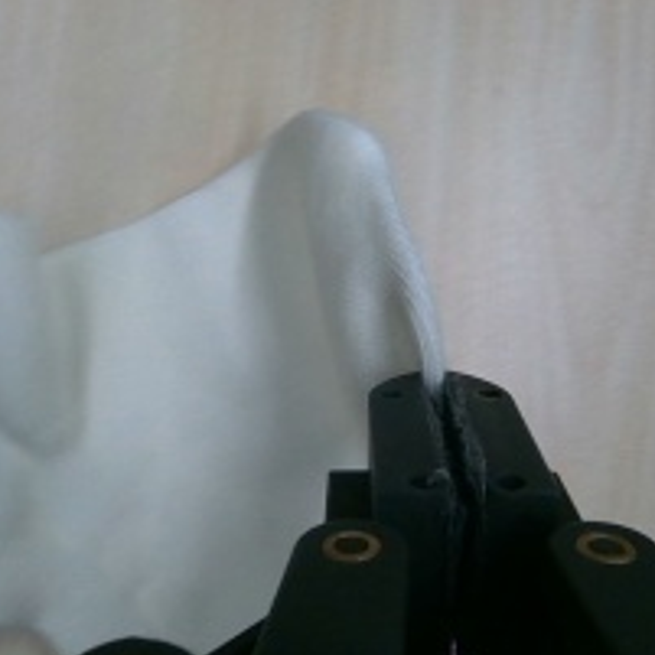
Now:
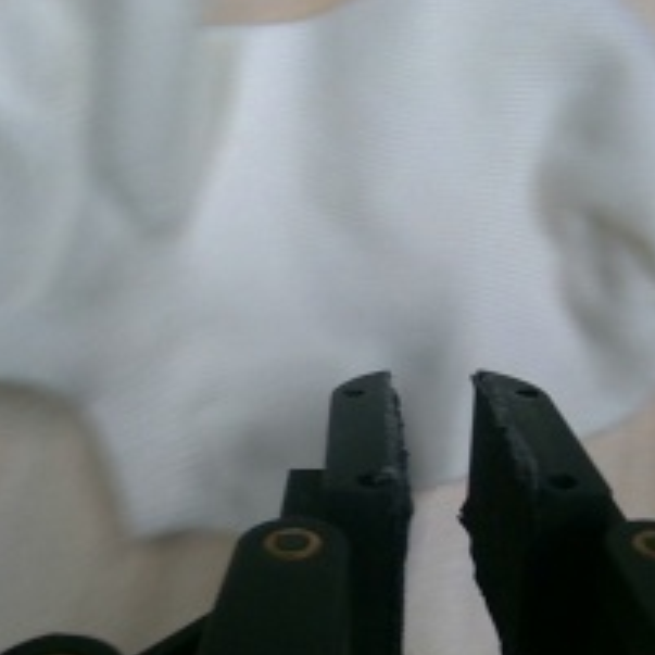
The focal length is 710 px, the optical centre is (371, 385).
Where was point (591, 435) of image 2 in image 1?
out of view
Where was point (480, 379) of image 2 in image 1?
on the gripper
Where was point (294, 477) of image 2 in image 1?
on the gripper
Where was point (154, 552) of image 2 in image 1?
out of view
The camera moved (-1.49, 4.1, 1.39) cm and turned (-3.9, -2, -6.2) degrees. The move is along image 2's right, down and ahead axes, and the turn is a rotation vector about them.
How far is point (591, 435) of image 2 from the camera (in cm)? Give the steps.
Match in image 1: out of view, so can't triangulate
Depth ~ 13.2 cm
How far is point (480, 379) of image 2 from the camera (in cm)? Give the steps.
Match in image 1: it moves with the camera, so can't triangulate
Depth ~ 9.8 cm
